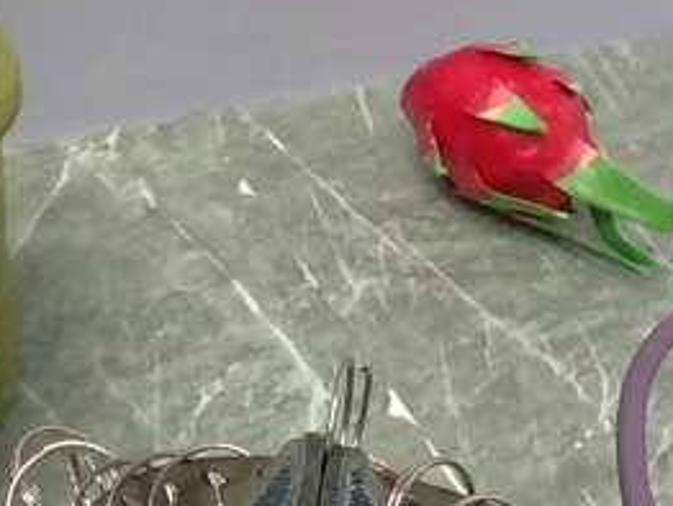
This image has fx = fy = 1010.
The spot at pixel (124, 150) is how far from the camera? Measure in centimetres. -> ~64.9 cm
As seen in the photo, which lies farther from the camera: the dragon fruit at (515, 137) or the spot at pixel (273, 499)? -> The dragon fruit at (515, 137)
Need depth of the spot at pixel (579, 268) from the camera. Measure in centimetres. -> ~59.5 cm
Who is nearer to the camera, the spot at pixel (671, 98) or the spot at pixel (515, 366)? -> The spot at pixel (515, 366)
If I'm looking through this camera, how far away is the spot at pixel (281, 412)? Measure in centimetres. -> ~48.7 cm
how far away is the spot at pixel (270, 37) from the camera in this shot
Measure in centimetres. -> ~68.8 cm
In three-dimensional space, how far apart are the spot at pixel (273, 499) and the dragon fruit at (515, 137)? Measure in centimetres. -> ~47.9 cm
